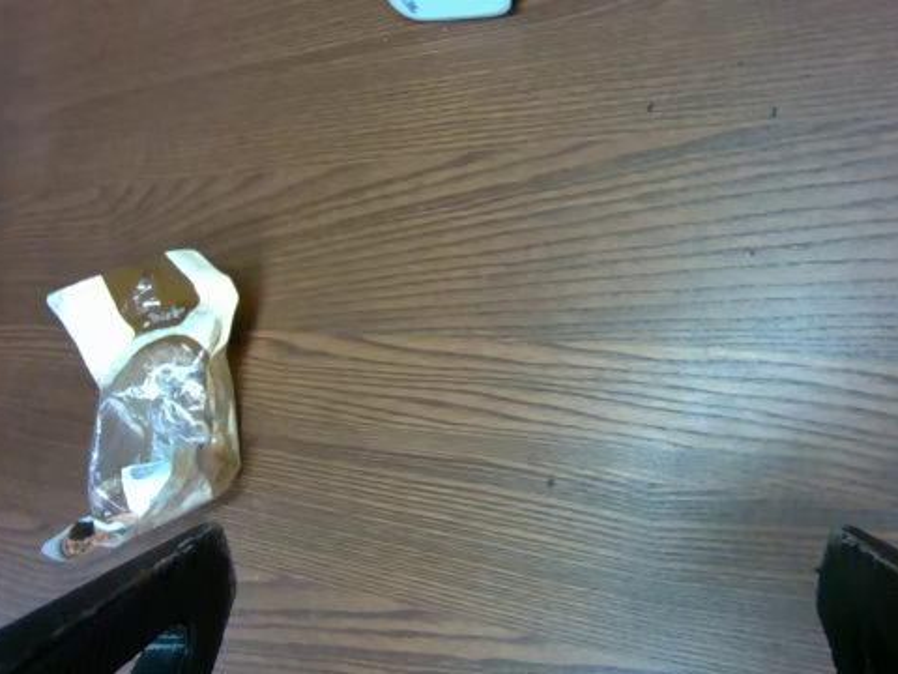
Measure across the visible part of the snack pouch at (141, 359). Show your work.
Real size: about 18.5 cm
Edges: (141, 264), (141, 530)
Apparent size = 530 - 264 = 266 px
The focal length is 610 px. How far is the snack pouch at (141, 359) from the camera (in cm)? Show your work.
Depth = focal length * real size / apparent size = 610 * 18.5 / 266 = 42.4 cm
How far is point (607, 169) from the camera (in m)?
0.35
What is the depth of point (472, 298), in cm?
37.4
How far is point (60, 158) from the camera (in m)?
0.55
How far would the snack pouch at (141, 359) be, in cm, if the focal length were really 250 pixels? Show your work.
Depth = focal length * real size / apparent size = 250 * 18.5 / 266 = 17.4 cm
